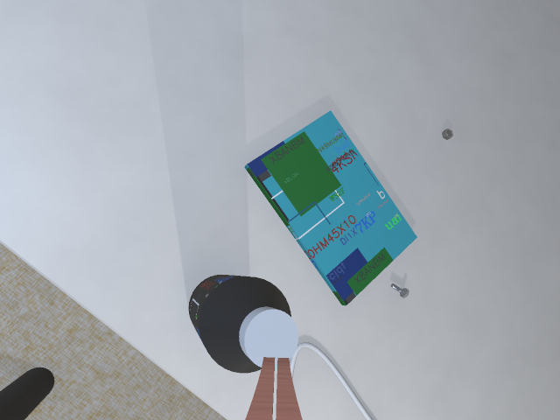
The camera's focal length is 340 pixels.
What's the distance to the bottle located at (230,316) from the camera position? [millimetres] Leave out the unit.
201
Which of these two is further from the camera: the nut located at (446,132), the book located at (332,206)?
nut
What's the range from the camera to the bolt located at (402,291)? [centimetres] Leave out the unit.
40.3
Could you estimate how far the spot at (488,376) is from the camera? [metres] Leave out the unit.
0.433
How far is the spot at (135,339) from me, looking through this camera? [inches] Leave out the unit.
12.2
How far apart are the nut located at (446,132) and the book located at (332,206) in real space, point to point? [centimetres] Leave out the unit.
21.7
